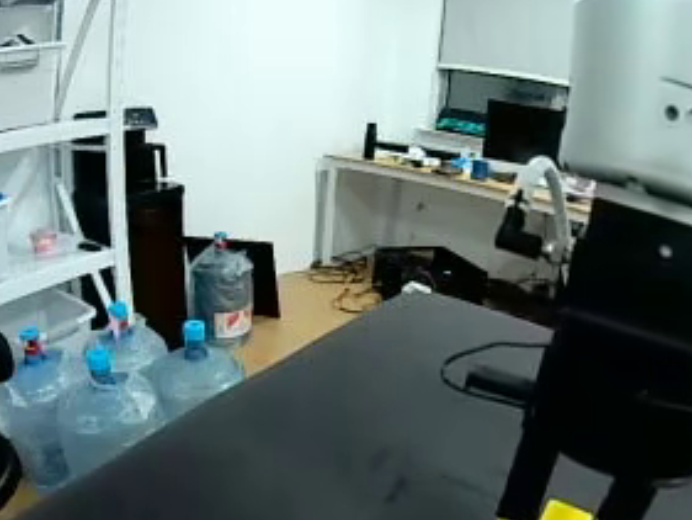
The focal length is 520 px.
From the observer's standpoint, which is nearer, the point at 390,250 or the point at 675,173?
the point at 675,173

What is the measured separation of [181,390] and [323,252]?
190.7 cm

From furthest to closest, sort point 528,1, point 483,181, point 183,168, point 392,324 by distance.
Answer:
point 528,1 → point 483,181 → point 183,168 → point 392,324

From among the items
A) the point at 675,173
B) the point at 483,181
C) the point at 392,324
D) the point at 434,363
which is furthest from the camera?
the point at 483,181

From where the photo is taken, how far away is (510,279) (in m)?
3.135

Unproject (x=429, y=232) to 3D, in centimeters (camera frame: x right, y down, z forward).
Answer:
(54.6, -18.5, 338.6)

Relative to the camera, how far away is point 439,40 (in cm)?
310.2

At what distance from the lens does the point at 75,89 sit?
1651 mm

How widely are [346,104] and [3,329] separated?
211.1 cm

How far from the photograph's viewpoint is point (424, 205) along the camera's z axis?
132.25 inches

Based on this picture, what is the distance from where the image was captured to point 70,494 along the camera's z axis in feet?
1.137

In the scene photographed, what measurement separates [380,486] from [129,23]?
2010 millimetres

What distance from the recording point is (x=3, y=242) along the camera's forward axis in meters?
1.189

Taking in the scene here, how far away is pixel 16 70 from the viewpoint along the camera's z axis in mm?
1081

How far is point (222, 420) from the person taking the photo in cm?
47.0

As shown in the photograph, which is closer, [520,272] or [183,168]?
[183,168]

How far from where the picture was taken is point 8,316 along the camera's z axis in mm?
1431

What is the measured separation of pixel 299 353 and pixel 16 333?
4.395 ft

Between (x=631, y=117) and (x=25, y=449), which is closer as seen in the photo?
(x=631, y=117)

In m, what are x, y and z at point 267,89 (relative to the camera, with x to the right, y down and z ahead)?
(-0.378, -0.840, 2.424)

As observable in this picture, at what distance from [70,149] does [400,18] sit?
2110 millimetres

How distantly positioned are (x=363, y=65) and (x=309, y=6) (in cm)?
53.8

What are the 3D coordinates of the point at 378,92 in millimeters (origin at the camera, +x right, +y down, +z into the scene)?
(187, -1024, 3035)
